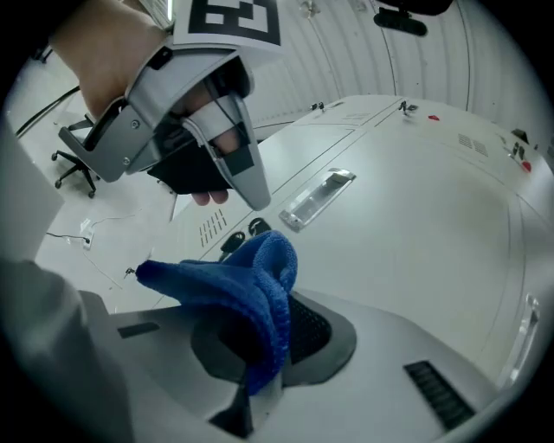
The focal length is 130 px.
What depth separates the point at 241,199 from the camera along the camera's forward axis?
241 millimetres

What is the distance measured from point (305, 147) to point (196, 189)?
0.237 meters

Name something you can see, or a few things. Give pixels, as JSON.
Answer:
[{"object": "grey locker doors", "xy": [415, 226]}, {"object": "blue cloth", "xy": [243, 295]}]

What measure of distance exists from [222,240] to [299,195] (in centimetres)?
13.7

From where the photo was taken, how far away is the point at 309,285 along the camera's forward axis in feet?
0.345

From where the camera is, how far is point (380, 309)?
71mm

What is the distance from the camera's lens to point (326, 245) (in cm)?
12.0

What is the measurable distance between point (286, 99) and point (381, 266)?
3004mm

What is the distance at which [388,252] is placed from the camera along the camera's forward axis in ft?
0.295

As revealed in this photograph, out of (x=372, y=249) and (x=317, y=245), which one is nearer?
(x=372, y=249)

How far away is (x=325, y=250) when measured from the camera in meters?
0.117

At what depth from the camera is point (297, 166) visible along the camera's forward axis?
22.1 cm

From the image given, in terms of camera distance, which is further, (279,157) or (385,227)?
(279,157)

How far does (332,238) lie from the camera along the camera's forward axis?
0.121 meters

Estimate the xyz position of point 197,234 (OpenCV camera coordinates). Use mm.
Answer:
(-168, 28, 250)

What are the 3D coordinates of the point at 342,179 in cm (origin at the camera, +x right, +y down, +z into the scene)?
(8.5, -5.4, 15.8)

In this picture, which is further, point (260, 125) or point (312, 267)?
point (260, 125)

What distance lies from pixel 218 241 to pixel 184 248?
0.116 m
